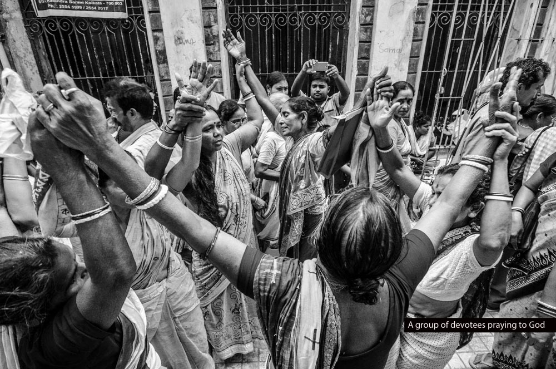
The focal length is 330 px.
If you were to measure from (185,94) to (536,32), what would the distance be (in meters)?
7.99

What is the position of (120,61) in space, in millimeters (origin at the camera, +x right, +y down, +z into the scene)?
(-3281, -2567, 6887)

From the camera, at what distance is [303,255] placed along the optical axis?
2988 millimetres

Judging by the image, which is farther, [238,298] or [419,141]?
[419,141]

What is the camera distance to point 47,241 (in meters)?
1.02

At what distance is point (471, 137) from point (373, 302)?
957 mm

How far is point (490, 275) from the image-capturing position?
1.84m

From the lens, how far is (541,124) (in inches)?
106

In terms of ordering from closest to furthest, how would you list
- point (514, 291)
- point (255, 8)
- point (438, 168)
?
point (438, 168)
point (514, 291)
point (255, 8)

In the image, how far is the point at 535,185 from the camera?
2133 millimetres

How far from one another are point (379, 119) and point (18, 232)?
2.10 meters

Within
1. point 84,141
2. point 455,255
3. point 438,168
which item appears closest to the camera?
point 84,141

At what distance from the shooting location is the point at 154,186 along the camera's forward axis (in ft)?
3.34

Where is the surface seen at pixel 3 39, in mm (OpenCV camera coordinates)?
(-5189, -2739, 6223)

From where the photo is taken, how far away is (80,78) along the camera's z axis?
21.9 ft

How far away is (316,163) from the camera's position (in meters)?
2.74

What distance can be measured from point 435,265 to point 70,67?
24.3 feet

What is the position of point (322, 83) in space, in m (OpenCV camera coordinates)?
(0.61, -1.40, 4.55)

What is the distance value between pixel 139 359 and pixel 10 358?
1.36 feet

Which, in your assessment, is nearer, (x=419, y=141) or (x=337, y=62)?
(x=419, y=141)

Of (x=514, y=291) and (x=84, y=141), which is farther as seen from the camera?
(x=514, y=291)

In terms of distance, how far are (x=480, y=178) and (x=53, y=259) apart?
157cm

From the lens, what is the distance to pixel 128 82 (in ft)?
7.52
